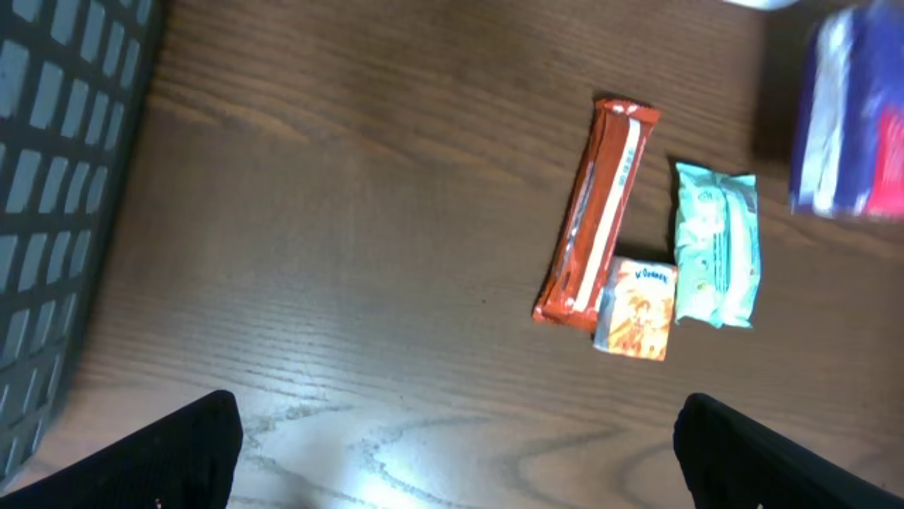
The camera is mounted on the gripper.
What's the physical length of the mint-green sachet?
roughly 122 millimeters
